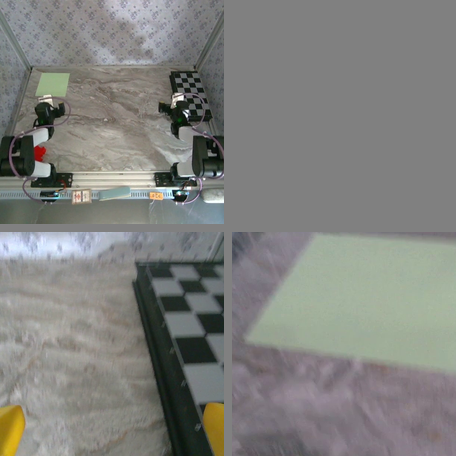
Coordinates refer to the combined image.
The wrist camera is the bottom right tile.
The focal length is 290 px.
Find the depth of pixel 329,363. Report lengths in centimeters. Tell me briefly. Pixel 329,363 sits 24.8 centimeters from the camera.
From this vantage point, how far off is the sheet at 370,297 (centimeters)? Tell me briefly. Relative to the camera, the sheet at 370,297 sits at a depth of 29.9 centimeters.
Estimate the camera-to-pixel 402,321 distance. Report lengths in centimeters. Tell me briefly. From the viewpoint of this photo, pixel 402,321 is 27.1 centimeters away.
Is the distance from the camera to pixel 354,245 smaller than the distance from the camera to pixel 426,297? No
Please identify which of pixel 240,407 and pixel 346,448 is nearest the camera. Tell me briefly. Of pixel 240,407 and pixel 346,448, the one in front from the camera's view is pixel 346,448.
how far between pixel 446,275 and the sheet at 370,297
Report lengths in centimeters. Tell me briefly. The direct distance between pixel 446,275 and the sheet at 370,297 works out to 8.7 centimeters.
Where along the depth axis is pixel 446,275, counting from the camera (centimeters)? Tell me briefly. In camera coordinates, pixel 446,275 has a depth of 30.8 centimeters.
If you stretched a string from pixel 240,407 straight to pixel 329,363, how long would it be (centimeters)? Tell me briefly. A straight line from pixel 240,407 to pixel 329,363 would be 7.7 centimeters long.
